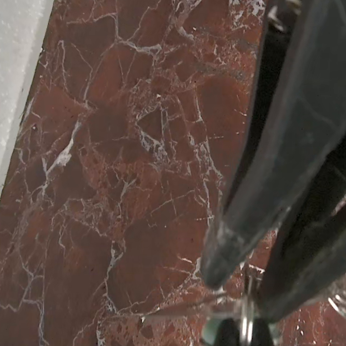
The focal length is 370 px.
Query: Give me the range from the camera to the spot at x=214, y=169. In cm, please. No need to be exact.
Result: 47 cm
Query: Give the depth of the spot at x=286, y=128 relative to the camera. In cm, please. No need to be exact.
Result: 7 cm
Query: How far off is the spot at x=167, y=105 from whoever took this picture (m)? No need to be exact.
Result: 0.52 m
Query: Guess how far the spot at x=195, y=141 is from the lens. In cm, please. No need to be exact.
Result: 49 cm
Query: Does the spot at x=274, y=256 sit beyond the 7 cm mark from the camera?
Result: yes
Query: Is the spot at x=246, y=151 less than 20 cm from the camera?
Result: yes
